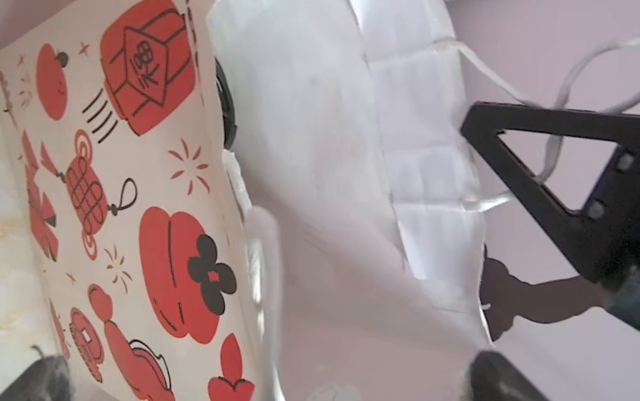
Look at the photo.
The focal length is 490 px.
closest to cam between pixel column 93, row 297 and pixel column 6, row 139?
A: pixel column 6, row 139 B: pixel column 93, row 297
B
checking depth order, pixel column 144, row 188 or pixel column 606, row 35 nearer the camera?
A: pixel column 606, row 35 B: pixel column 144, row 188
B
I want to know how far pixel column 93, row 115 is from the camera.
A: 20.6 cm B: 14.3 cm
A
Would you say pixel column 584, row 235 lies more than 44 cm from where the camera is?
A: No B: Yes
A
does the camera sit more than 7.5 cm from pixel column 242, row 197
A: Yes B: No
A
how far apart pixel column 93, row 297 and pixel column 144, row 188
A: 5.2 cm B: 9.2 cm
B
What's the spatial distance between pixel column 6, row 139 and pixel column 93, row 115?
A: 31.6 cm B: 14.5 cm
B
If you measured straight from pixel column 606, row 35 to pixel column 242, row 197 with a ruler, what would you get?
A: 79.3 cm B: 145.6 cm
A
